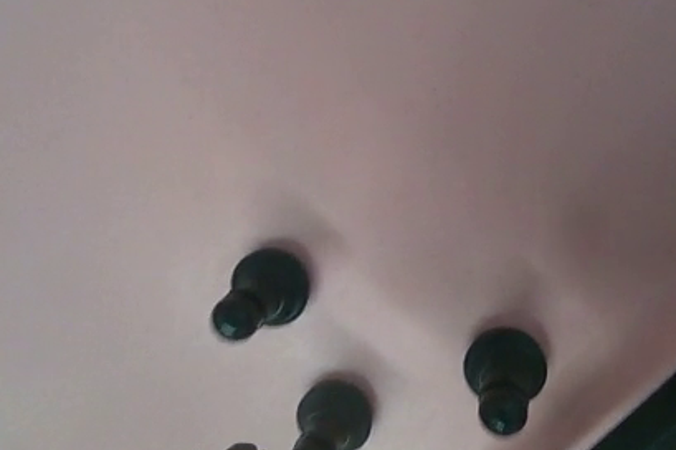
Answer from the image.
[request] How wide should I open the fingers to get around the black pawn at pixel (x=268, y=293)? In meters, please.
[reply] 0.014 meters
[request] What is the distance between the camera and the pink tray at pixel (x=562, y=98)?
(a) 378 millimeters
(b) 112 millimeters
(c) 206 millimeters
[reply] b
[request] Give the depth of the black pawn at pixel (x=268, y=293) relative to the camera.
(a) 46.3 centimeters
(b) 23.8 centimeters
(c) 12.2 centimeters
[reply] c
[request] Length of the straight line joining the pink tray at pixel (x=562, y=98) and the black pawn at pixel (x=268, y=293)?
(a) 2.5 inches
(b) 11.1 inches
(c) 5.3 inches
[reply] a
